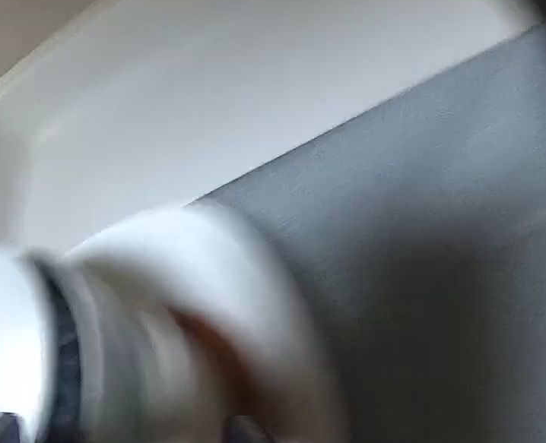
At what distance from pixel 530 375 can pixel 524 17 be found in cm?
14.6

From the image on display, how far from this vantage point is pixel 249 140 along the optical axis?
27.2 centimetres

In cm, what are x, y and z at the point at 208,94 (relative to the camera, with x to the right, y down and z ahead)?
(-3.3, -6.9, 30.5)

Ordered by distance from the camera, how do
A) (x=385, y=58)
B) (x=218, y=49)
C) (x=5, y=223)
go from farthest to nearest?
(x=5, y=223) → (x=218, y=49) → (x=385, y=58)

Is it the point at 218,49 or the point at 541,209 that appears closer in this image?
the point at 541,209

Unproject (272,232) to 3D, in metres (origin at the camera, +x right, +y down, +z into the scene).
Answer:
(0.000, 0.004, 0.234)

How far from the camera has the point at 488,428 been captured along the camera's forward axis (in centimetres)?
15.8

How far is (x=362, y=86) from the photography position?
0.819 ft

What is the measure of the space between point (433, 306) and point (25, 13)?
0.314 metres

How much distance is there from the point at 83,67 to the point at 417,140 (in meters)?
0.254

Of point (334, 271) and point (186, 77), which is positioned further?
point (186, 77)

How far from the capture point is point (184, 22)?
1.158ft

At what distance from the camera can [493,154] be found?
19.6 cm

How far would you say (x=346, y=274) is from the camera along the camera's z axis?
0.686 feet

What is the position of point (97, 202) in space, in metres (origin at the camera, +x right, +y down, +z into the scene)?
(-0.100, -0.012, 0.316)

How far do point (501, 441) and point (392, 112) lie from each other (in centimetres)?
13.2

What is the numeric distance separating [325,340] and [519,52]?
0.138m

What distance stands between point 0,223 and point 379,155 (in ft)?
0.912

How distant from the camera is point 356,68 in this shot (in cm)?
25.7

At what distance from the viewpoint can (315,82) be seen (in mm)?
266

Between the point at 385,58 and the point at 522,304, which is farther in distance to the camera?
the point at 385,58

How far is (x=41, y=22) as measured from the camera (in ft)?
1.143

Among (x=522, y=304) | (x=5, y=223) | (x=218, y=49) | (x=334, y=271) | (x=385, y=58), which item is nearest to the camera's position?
(x=522, y=304)
